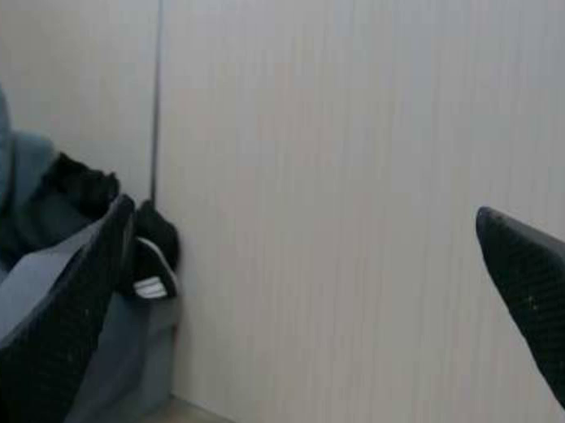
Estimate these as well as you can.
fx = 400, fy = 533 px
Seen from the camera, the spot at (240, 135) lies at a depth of 41.2 in.
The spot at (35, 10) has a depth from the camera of 54.4 in.
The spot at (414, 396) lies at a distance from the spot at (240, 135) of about 24.8 in.
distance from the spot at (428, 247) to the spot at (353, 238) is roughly 6.5 in
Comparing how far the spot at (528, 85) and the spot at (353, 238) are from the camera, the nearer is the spot at (528, 85).
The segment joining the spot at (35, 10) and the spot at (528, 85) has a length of 59.3 in.
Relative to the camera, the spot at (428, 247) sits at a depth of 33.7 in.
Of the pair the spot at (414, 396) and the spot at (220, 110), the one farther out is the spot at (220, 110).
